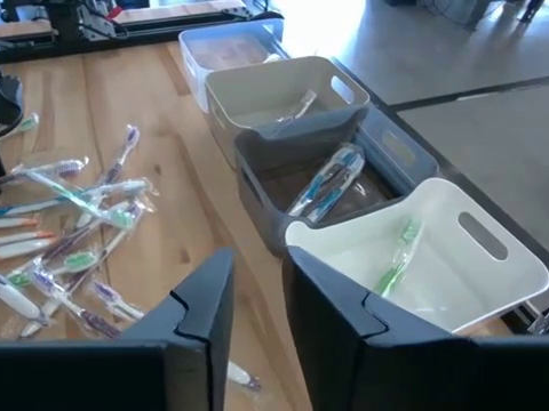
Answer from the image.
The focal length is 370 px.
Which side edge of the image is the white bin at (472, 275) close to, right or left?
right

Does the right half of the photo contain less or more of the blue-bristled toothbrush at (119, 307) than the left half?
less

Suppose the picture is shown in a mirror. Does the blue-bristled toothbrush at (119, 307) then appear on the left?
no

